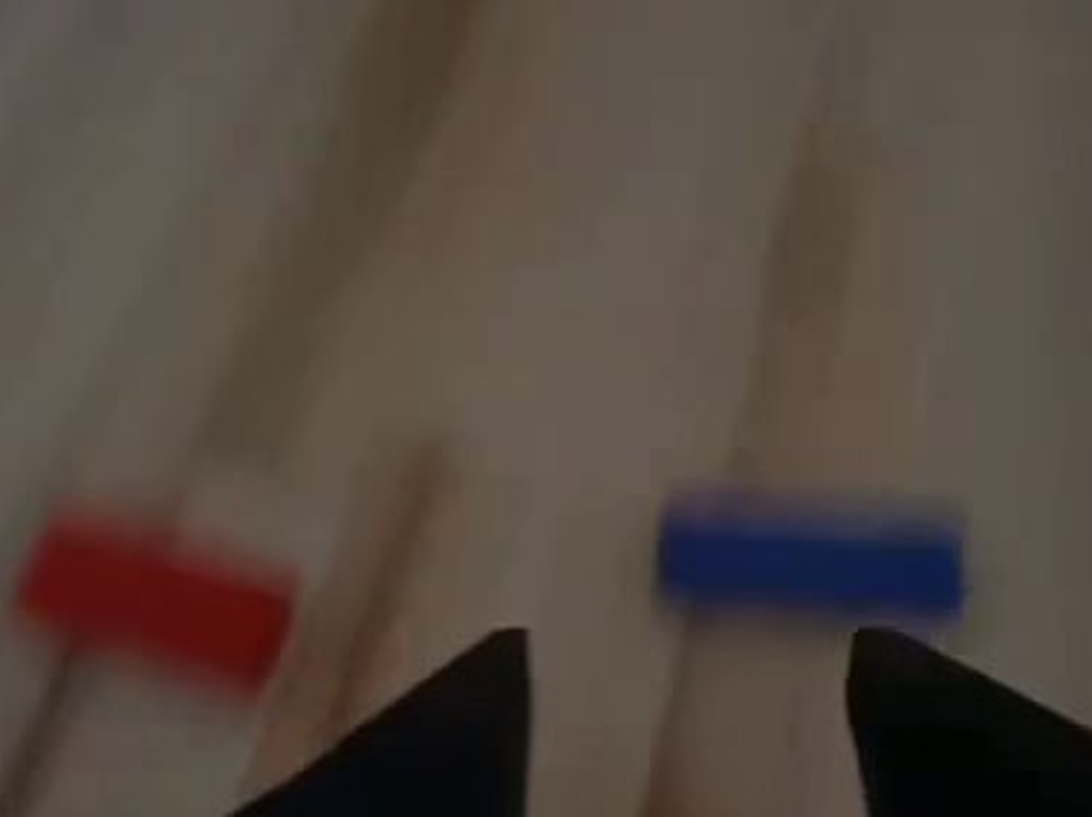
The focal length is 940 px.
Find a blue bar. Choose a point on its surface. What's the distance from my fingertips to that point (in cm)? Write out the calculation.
Where the fingertips would meet: at (696, 677), depth ≈ 11.0 cm
Blue bar: at (804, 552), depth ≈ 22.8 cm
Forward = object depth - fingertip depth = 22.8 - 11.0 = 11.8 cm
Right of the fingertips ≈ 3.7 cm
Down from the fingertips ≈ -0.9 cm
Distance = sqrt(forward^2 + right^2 + down^2) = sqrt(11.8^2 + 3.7^2 + (-0.9)^2) = 12.4 cm
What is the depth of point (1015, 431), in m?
0.260
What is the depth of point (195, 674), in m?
0.211
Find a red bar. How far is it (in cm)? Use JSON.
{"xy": [154, 599], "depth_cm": 21.3}
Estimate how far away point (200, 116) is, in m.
0.273
